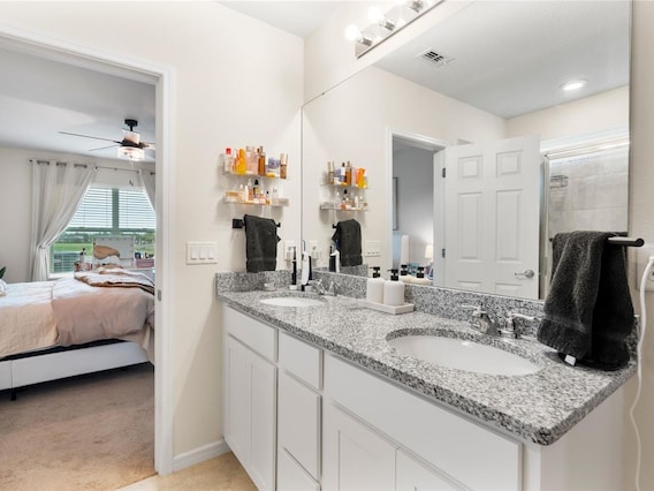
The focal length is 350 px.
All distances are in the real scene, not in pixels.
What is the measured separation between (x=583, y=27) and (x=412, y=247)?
913mm

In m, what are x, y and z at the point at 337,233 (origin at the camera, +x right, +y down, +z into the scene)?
(0.06, -0.07, 2.01)

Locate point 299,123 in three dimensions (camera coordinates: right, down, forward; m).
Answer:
(-0.17, -0.76, 2.19)

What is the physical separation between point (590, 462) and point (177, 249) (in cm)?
172

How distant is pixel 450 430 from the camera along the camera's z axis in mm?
746

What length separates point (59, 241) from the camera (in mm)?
5055

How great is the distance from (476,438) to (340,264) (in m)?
1.33

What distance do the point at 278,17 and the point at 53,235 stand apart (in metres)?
4.71

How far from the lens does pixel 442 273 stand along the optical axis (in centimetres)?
142

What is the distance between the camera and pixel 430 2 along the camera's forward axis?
146 centimetres

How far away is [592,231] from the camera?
98 centimetres

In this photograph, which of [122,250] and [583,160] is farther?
[122,250]

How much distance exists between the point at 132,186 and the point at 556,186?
5.79m

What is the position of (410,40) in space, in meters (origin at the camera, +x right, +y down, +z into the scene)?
(0.37, -0.90, 1.55)

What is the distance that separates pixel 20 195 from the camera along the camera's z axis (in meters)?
4.68

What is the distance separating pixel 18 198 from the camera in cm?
467

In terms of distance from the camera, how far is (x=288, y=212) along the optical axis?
215 centimetres

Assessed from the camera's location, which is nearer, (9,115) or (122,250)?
(9,115)

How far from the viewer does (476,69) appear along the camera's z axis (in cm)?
133

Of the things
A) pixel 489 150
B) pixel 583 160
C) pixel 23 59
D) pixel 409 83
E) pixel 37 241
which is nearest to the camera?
pixel 583 160

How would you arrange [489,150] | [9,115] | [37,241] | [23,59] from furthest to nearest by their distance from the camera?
1. [37,241]
2. [9,115]
3. [23,59]
4. [489,150]

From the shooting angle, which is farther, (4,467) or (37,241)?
(37,241)

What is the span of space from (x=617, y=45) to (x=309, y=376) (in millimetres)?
1336
